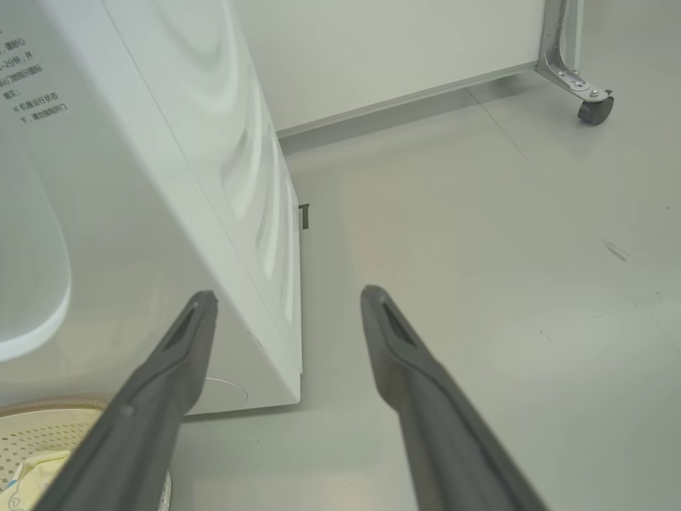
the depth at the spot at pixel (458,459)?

6.7 centimeters.

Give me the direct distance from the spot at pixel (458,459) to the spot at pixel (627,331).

54.4 centimeters.

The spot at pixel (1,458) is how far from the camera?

42.3 centimeters.

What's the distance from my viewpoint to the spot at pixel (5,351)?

34.5 centimeters.

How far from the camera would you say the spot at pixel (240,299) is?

31.6 centimeters.

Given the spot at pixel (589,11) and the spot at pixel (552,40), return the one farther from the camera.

The spot at pixel (589,11).

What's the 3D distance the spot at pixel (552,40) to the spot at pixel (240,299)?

89.2 centimeters.

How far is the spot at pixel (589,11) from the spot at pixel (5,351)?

160.9 centimeters.

